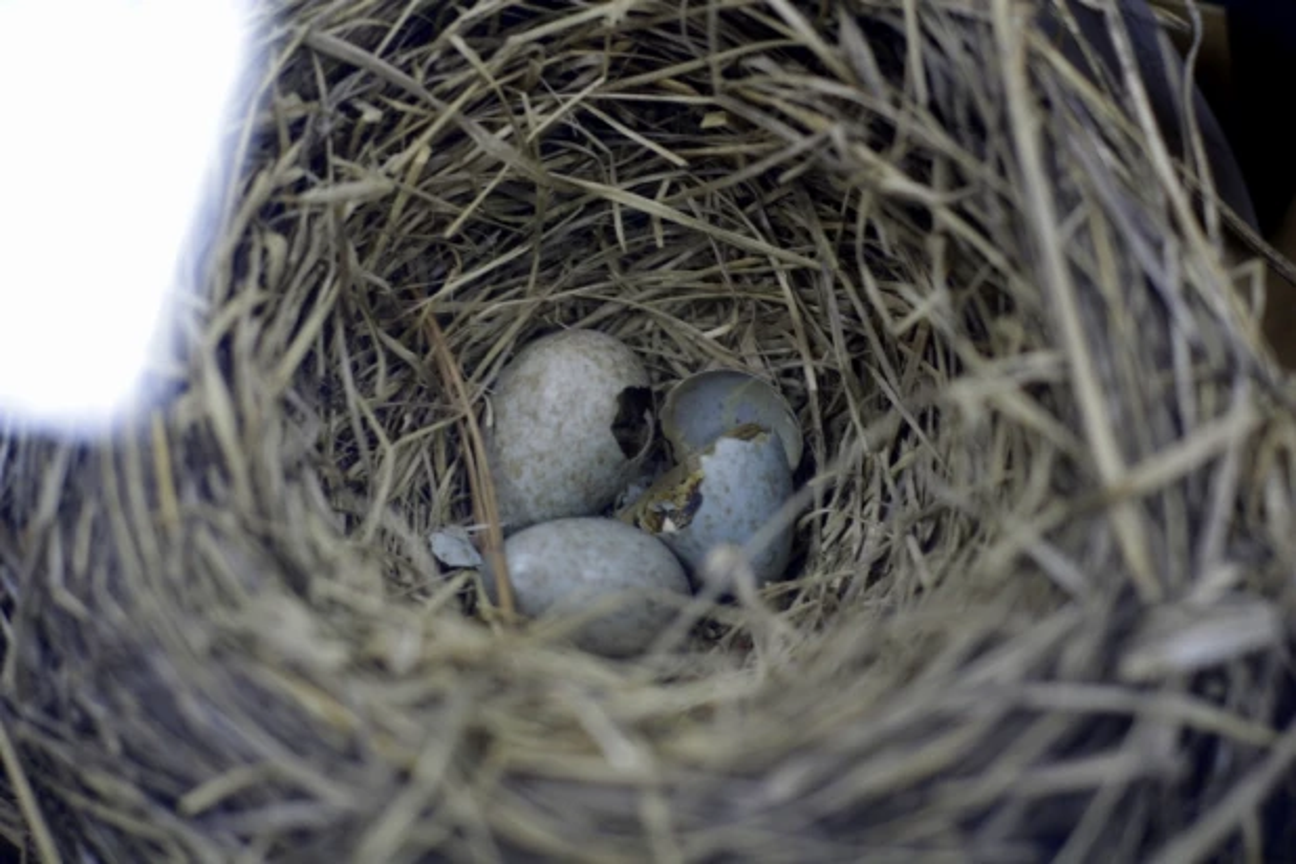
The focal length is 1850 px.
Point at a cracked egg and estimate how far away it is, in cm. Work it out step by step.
Pixel: (722, 502)
Opposite edges: (649, 533), (791, 470)
Size in pixels = sqrt((791 - 649)**2 + (533 - 470)**2) = 155 px
Actual size ~ 2.4 cm
Depth = focal length * actual size / size in pixels = 1850 * 2.4 / 155 = 28.6 cm
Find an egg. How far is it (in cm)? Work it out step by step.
Pixel: (596, 581)
Opposite edges: (504, 554), (682, 605)
Size in pixels = sqrt((682 - 504)**2 + (605 - 554)**2) = 185 px
Actual size ~ 2.7 cm
Depth = focal length * actual size / size in pixels = 1850 * 2.7 / 185 = 27.0 cm
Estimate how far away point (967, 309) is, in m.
0.261
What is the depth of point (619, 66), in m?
0.287
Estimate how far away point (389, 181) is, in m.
0.272
